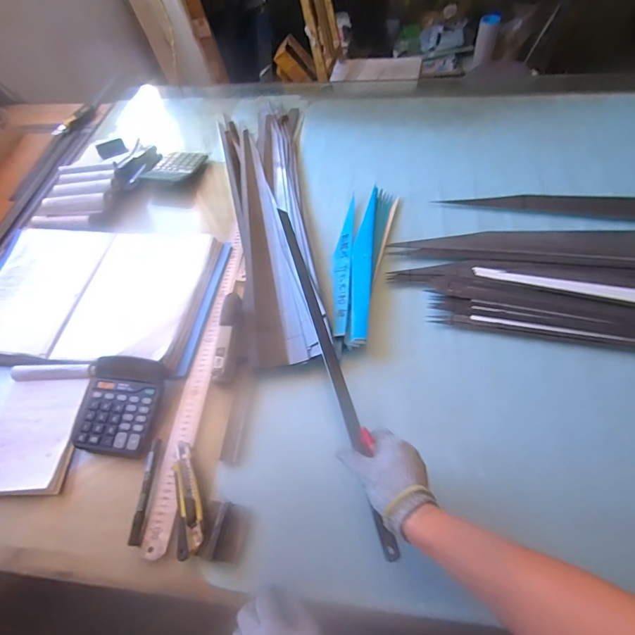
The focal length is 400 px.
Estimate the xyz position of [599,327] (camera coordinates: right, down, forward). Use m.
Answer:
(0.467, 0.016, 0.664)

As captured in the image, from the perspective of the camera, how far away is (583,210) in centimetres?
82.7

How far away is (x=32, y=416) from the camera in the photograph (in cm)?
64.6

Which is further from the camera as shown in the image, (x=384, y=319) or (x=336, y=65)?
(x=336, y=65)

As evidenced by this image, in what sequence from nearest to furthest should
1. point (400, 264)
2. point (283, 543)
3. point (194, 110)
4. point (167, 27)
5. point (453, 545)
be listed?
point (453, 545) → point (283, 543) → point (400, 264) → point (194, 110) → point (167, 27)

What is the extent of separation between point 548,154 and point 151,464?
108.5 centimetres

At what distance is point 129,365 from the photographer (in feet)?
2.138

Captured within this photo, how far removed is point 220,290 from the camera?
76.9cm

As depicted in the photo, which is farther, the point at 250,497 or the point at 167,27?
the point at 167,27

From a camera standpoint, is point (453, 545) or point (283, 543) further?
point (283, 543)

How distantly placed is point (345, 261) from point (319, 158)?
372mm

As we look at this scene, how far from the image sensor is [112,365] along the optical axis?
0.659 metres

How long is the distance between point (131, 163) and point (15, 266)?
0.357 meters

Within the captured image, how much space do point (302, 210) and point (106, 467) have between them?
620 millimetres

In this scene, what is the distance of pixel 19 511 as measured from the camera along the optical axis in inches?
22.23

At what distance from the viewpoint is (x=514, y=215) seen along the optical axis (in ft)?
2.779

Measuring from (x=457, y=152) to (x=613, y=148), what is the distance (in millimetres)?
452

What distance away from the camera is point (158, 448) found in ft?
1.977

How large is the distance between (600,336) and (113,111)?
145.0 cm

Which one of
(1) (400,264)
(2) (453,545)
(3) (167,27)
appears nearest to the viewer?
(2) (453,545)

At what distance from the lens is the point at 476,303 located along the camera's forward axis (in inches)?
27.93

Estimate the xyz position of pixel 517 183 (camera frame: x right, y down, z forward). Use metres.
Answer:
(0.458, -0.307, 0.918)

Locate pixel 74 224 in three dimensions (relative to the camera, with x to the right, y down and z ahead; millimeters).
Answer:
(-552, -212, 913)
